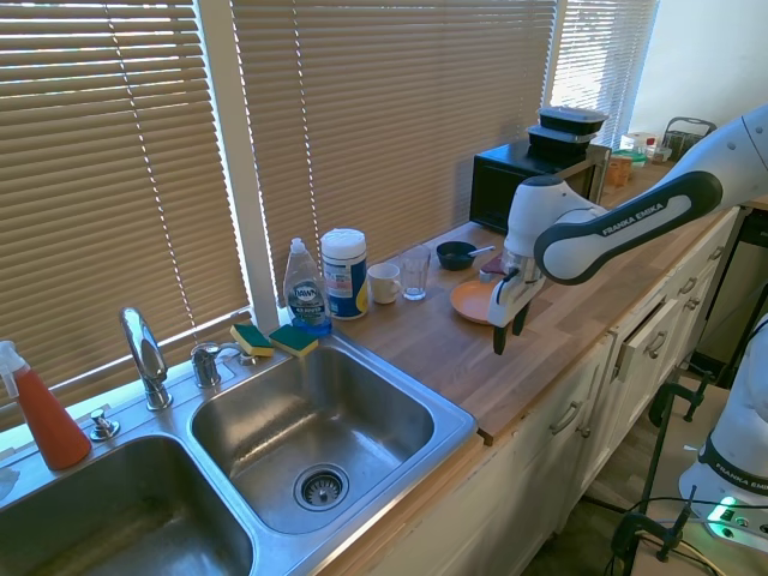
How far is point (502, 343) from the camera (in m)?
0.96
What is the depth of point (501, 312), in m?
0.87
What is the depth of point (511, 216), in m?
0.86
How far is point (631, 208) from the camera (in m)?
0.68
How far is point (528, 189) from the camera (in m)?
0.82
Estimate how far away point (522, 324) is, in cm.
102.0
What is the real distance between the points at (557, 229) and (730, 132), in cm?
24.6
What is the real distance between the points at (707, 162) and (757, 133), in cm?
6.0
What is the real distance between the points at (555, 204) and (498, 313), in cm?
21.3
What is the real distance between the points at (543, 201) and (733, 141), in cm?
26.4
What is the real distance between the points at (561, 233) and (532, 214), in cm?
9.9
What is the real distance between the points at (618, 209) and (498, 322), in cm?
28.7
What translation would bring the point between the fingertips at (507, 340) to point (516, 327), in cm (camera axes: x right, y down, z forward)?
2.6, -2.6, 2.1
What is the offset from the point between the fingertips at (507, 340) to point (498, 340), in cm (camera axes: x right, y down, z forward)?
-3.0, -0.6, -5.3
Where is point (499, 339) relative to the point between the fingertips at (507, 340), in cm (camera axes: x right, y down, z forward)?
-2.9, -0.9, -5.7
